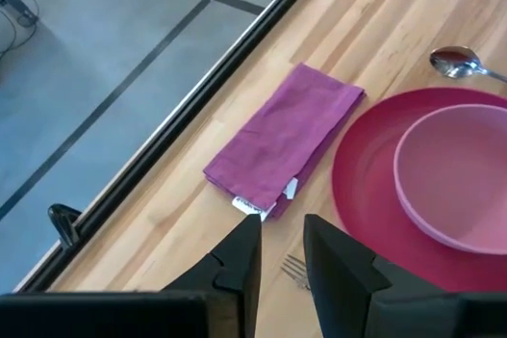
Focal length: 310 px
**If the napkin at (272,153) were slid to the plate at (461,271), which way would it move in the image, down or up?**
Down.

**Versus the plate at (461,271), is the fork at (293,266) further right or further left in the image?**
Left.

**Would going 10 cm forward take the gripper's fingertips beyond the plate at (461,271)? Return a boolean.**
False

**Which side of the plate at (461,271) is the napkin at (272,153) on in the image, left or right?**
Left.

**Image question: is the napkin at (272,153) up or down from the fork at (293,266)?**
Up.

